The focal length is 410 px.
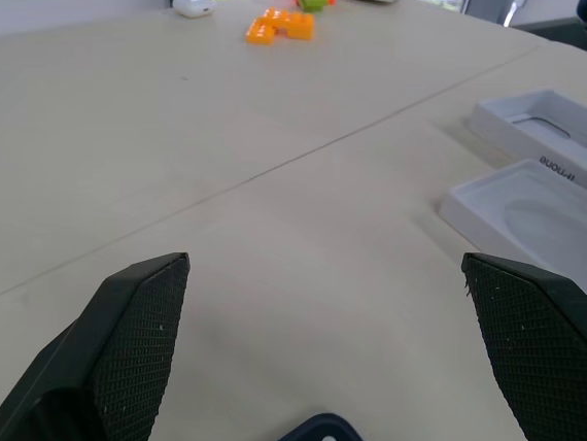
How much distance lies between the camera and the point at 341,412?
0.161 meters

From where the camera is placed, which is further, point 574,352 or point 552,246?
point 552,246

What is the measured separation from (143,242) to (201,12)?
0.396m

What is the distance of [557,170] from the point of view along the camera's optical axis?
303mm

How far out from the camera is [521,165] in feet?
0.973

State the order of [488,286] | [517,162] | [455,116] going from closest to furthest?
1. [488,286]
2. [517,162]
3. [455,116]

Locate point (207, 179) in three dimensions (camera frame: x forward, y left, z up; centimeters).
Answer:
(27.2, 5.7, 2.7)

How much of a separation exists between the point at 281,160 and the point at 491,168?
159mm

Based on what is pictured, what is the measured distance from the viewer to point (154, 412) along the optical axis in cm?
7.6

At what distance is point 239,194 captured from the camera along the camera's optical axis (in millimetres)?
263

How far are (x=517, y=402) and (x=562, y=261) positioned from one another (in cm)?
19.4

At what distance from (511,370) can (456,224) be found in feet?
0.580

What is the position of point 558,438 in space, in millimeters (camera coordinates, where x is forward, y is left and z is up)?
(66, -44, -36)

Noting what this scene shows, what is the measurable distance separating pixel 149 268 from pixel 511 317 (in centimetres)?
7.4

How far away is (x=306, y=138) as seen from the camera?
1.044 ft

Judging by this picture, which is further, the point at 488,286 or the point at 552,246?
the point at 552,246

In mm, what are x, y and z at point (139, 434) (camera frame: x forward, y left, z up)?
(69, 27, -37)

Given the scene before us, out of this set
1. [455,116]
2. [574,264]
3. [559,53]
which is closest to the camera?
[574,264]

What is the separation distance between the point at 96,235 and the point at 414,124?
26.4 cm

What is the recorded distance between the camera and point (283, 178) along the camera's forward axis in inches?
10.94

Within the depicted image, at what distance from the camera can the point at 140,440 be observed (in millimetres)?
70

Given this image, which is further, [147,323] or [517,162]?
[517,162]

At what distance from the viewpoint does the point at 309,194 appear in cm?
26.7
